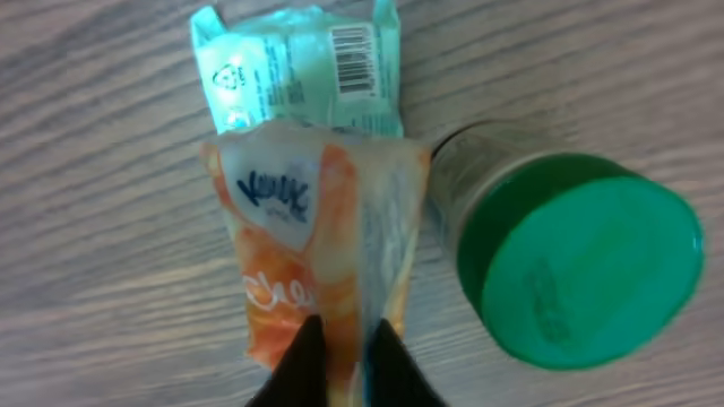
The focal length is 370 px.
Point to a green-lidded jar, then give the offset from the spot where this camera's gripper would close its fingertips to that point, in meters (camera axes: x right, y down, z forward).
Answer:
(571, 271), offset (0.061, -0.015, 0.010)

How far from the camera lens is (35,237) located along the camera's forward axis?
6.95 inches

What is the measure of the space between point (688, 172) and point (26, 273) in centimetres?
33.8

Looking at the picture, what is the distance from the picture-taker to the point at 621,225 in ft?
0.326

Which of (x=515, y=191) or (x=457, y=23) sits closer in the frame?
(x=515, y=191)

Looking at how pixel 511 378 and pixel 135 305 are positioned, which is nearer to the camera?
pixel 135 305

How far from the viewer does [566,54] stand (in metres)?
0.161

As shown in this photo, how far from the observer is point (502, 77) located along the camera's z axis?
0.534ft

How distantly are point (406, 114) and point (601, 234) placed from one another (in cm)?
9.4

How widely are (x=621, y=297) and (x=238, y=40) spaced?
0.506 feet

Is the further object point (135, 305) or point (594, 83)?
point (135, 305)

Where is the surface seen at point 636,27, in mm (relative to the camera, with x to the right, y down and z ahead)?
(121, -76, 158)

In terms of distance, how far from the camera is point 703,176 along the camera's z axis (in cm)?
18.6

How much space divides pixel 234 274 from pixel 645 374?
0.266 m

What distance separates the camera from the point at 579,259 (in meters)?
0.103

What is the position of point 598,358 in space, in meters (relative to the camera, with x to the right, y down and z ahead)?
(0.076, 0.050, 0.115)

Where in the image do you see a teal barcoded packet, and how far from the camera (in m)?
(296, 74), 0.138 m

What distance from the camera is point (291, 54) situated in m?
0.136

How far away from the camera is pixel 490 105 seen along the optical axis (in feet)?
0.547
